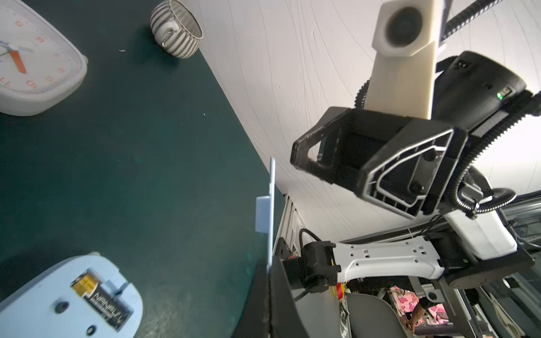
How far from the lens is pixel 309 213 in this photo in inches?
29.83

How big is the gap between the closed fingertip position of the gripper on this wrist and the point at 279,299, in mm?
26

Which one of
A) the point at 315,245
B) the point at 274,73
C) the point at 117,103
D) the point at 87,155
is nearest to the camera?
the point at 87,155

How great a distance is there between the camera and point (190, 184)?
13.43 inches

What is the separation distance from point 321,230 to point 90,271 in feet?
2.44

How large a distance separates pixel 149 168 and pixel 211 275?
0.19 metres

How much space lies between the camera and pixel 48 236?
6.79 inches

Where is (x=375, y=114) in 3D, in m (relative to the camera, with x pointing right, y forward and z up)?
(0.093, 0.163, 0.040)

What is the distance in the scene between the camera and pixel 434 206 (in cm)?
15.2

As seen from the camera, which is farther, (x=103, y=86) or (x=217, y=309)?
(x=217, y=309)

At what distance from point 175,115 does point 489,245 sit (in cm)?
57.3

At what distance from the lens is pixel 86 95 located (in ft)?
0.81

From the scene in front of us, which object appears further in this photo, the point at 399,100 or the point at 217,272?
the point at 217,272

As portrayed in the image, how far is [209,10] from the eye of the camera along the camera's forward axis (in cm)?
56.2

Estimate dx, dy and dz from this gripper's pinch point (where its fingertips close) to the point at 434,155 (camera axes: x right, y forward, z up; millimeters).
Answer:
(120, 40, 56)

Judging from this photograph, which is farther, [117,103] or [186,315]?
[117,103]

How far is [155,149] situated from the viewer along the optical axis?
0.30m

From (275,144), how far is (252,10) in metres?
0.38

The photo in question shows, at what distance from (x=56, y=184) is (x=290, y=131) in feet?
1.83

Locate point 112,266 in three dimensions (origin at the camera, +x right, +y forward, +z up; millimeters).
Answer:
(-146, 176, -91)

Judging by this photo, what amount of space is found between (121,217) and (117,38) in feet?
0.94

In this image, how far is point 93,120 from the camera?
0.24 metres

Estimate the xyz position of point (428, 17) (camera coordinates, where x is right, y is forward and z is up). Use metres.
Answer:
(0.103, 0.120, 0.087)

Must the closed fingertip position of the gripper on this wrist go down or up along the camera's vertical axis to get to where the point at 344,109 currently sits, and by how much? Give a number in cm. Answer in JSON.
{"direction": "up", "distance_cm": 9.9}

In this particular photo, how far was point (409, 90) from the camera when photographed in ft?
0.47

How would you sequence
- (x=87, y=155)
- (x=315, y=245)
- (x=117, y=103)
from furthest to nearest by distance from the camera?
(x=315, y=245) > (x=117, y=103) > (x=87, y=155)

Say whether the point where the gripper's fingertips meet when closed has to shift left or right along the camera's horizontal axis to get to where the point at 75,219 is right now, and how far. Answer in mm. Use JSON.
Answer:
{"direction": "left", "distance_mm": 197}
